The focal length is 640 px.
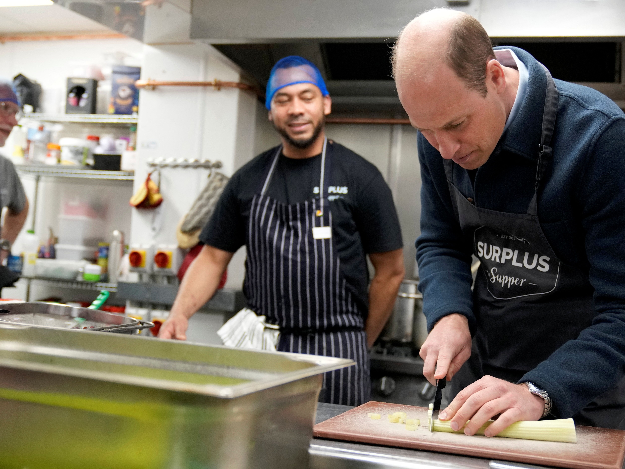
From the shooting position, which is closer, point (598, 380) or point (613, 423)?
point (598, 380)

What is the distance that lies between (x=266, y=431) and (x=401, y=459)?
26cm

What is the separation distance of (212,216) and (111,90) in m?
1.44

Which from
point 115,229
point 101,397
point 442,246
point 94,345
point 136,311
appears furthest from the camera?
point 115,229

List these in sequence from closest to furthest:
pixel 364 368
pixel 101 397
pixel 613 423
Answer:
pixel 101 397 < pixel 613 423 < pixel 364 368

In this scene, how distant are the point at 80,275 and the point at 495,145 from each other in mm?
2644

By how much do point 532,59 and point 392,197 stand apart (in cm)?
103

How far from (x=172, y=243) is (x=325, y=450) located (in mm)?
2276

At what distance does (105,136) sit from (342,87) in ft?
4.49

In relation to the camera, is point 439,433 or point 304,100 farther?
point 304,100

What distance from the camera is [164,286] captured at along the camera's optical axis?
2807 millimetres

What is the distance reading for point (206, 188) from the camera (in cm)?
285

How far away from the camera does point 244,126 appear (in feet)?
9.93

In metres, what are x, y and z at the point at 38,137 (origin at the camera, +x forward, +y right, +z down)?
(3.55, -1.54, -0.54)

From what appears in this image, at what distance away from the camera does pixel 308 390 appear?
71 cm

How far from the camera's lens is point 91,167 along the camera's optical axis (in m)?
3.40

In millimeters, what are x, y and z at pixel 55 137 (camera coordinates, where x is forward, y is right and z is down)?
(3656, -1483, -561)

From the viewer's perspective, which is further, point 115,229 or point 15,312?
point 115,229

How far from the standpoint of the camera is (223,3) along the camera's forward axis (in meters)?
2.31

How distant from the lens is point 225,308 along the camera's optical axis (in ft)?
8.99

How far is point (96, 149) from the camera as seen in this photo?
11.4ft

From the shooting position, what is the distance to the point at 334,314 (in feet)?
6.87

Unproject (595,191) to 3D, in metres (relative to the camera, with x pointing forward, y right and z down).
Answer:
(1.09, 0.47, -0.07)
